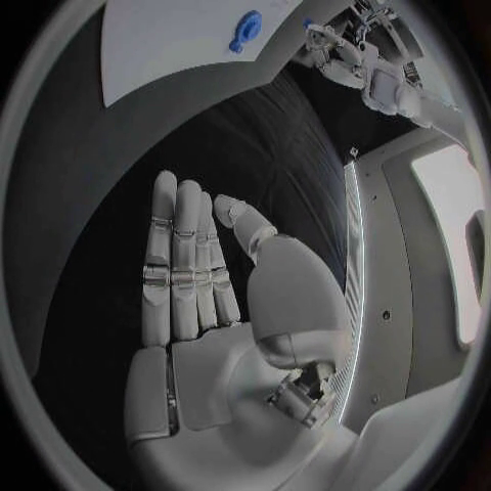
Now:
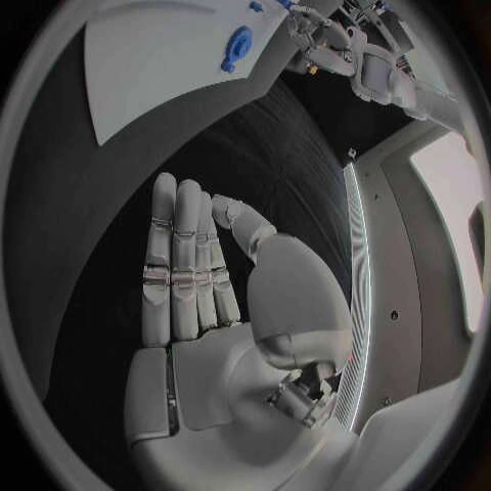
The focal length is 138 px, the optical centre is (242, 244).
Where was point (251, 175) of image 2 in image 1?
[251, 162]
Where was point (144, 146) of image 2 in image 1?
[148, 116]
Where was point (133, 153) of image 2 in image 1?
[136, 121]
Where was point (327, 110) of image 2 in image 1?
[332, 107]
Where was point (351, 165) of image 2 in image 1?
[352, 163]
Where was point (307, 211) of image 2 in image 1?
[306, 203]
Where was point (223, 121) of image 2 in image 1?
[226, 105]
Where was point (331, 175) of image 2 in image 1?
[332, 171]
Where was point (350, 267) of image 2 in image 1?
[345, 264]
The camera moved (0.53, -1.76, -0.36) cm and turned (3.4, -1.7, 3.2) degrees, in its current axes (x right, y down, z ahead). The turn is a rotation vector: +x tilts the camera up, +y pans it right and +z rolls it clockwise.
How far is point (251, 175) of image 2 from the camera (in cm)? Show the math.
Same point in image 1: (251, 162)
Lens distortion: too large to triangulate
Depth ≈ 79.2 cm
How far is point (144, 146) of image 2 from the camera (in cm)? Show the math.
Same point in image 1: (148, 116)
Lens distortion: too large to triangulate
Depth ≈ 16.4 cm
